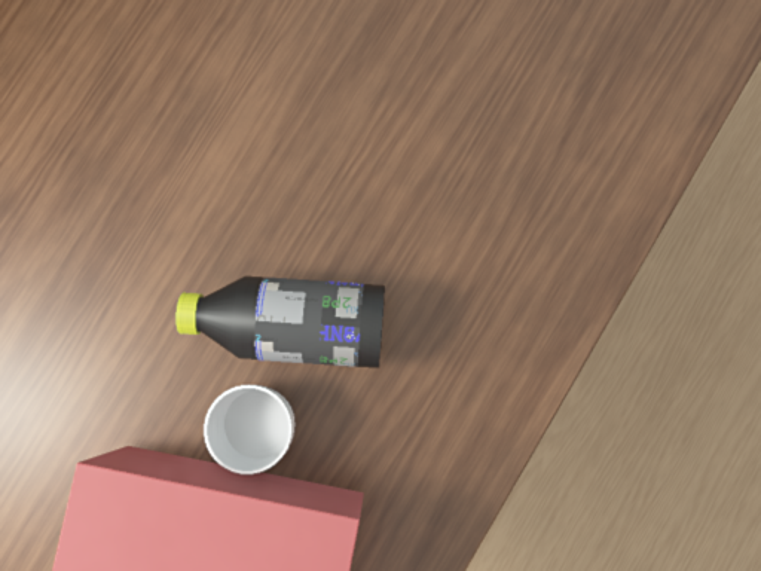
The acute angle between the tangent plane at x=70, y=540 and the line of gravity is 90°.
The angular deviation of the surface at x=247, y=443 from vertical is 90°.
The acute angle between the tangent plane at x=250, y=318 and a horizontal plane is 4°.
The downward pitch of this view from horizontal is 84°.
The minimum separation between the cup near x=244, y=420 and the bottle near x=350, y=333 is 0.018 metres.
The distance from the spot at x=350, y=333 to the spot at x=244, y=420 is 0.116 metres.
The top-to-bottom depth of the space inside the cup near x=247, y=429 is 0.044 metres.
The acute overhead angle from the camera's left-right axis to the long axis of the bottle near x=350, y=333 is 4°.
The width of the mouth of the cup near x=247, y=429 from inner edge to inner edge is 0.057 metres.
